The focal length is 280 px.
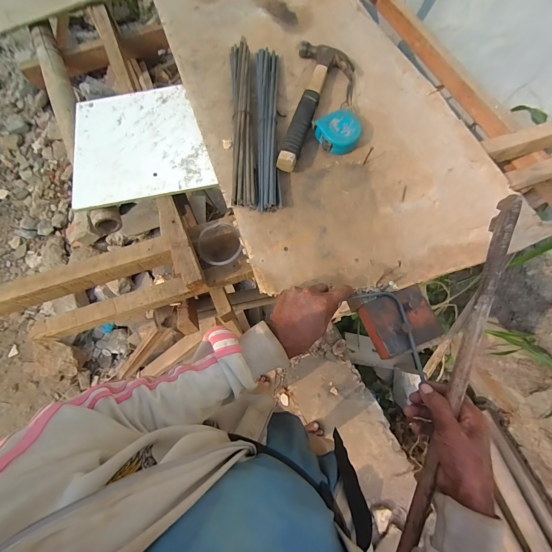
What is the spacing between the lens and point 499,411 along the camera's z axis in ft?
4.730

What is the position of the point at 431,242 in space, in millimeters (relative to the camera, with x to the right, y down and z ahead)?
(268, -57, 491)

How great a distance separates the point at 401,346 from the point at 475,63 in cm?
117.8

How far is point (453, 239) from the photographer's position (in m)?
0.490

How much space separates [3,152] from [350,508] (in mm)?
2766

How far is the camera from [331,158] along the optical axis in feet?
1.845

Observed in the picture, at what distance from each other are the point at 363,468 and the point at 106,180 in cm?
137.5

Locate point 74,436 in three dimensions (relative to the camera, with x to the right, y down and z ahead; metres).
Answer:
(-0.177, 0.141, 0.250)

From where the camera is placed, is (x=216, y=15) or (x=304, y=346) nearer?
(x=304, y=346)

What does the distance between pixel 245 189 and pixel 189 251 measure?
150mm

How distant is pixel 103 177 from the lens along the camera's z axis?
22.32 inches

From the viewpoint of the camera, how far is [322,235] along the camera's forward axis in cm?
50.5

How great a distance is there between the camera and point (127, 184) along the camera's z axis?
56.7cm

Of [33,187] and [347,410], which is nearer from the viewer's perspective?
[347,410]

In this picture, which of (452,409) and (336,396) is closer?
(452,409)

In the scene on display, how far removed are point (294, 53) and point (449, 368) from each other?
1.715m

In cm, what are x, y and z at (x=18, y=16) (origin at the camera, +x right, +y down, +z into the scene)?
(-73.5, -74.2, 81.2)

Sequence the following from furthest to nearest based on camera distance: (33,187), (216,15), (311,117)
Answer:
(33,187), (216,15), (311,117)

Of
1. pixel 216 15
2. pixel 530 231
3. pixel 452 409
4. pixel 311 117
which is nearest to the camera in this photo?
pixel 452 409

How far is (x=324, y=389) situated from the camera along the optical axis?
4.363 feet

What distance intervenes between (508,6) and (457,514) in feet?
4.385

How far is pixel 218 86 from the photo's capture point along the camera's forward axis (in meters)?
0.641

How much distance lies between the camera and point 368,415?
1.300 meters
